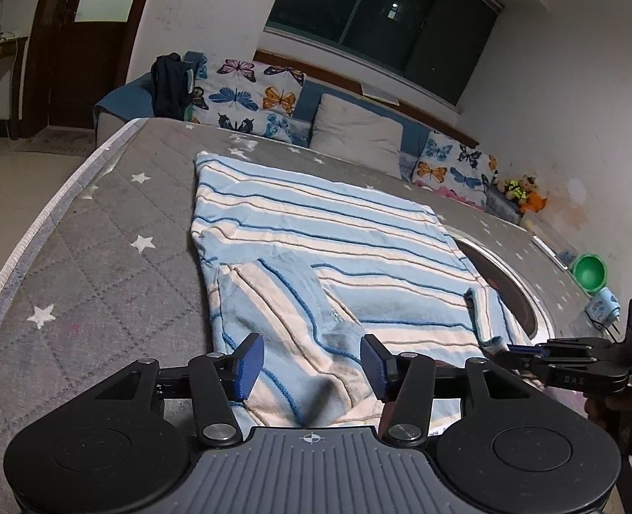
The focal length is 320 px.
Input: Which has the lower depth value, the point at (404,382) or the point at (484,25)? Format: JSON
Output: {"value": "point at (404,382)"}
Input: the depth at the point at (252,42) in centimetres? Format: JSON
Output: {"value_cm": 160}
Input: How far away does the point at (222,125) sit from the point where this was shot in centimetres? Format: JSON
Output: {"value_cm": 144}
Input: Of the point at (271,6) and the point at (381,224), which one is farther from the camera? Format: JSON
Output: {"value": "point at (271,6)"}
